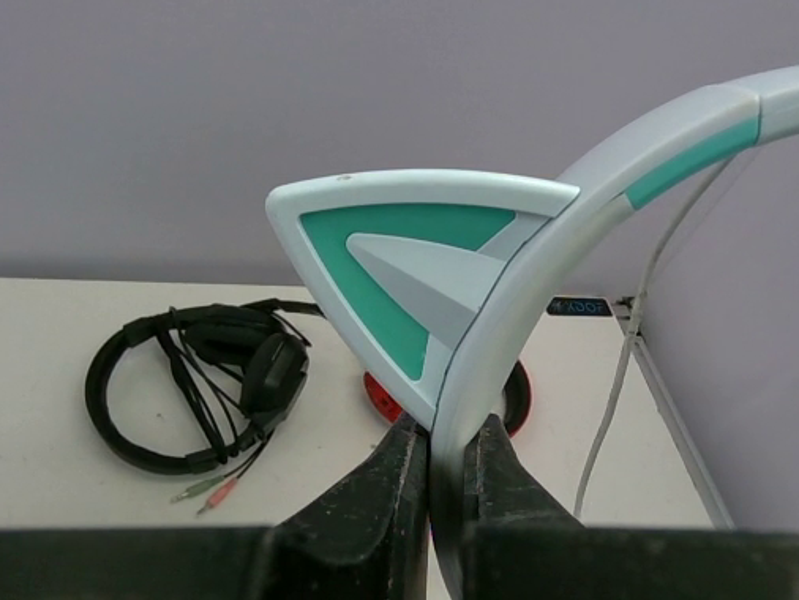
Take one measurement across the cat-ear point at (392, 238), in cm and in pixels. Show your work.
Actual size ≈ 3.7 cm
Opposite edges: (303, 181), (485, 297)
Size in pixels = √((485 − 303)² + (297 − 181)²) = 216 px
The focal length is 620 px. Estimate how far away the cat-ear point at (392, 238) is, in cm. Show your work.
Depth = focal length × actual size / size in pixels = 620 × 3.7 / 216 = 10.6 cm
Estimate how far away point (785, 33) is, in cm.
62.2
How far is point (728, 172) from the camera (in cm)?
78.1
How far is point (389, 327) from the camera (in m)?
0.115
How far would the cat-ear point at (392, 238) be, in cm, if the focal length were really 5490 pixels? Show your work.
Depth = focal length × actual size / size in pixels = 5490 × 3.7 / 216 = 94.0 cm
